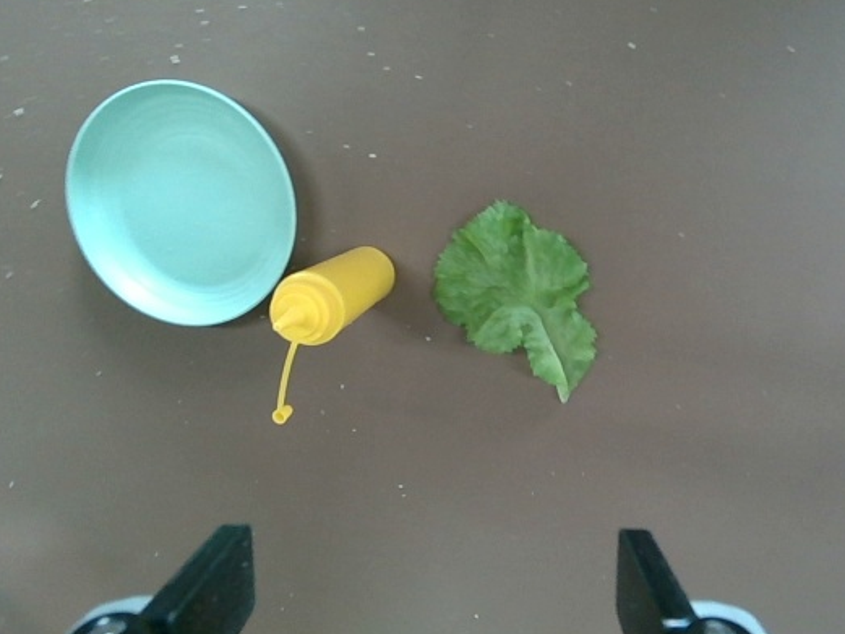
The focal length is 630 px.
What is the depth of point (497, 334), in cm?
50.6
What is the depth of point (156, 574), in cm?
63.8
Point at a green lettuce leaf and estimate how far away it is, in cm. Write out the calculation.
Position in the image: (513, 279)
Endpoints: (450, 244), (594, 341)
Size in pixels = √((594 − 450)² + (341 − 244)²) = 174 px
Actual size ≈ 14.2 cm
Depth = focal length × actual size / size in pixels = 630 × 14.2 / 174 = 51.4 cm
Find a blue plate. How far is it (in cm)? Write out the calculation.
Position in the image: (180, 195)
Endpoints: (124, 89), (237, 315)
Size in pixels = √((237 − 124)² + (315 − 89)²) = 253 px
Actual size ≈ 19.8 cm
Depth = focal length × actual size / size in pixels = 630 × 19.8 / 253 = 49.3 cm
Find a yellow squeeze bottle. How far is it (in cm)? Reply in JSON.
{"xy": [318, 300], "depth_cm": 38.3}
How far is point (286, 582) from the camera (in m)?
0.621
